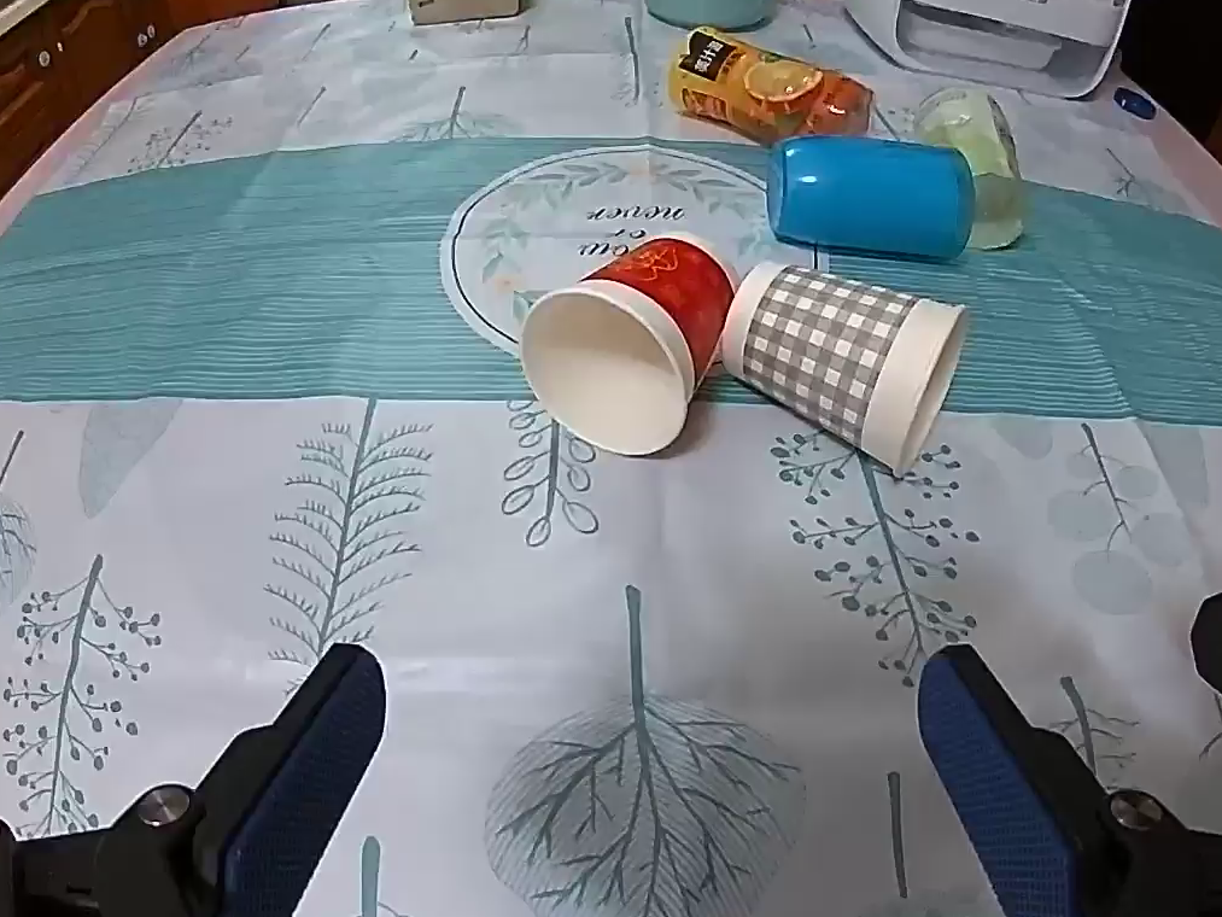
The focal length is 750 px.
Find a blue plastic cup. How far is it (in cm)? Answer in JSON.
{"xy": [853, 194], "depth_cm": 34.8}
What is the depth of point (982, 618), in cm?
25.8
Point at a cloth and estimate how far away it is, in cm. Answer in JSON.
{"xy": [103, 504], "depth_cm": 26.6}
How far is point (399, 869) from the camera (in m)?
0.196
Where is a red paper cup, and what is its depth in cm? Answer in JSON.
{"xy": [619, 348], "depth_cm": 26.5}
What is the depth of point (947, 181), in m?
0.342
